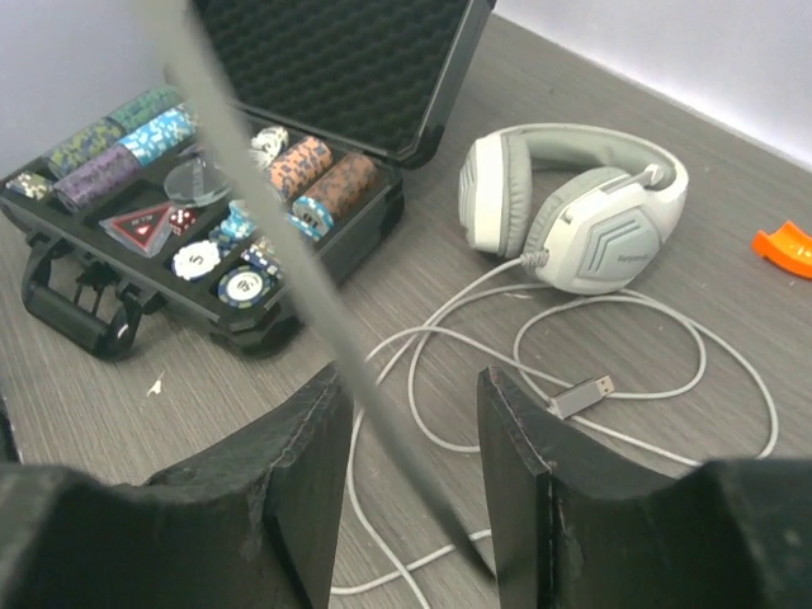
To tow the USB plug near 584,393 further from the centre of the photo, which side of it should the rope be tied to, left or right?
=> right
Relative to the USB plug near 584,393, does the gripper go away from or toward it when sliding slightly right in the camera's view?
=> toward
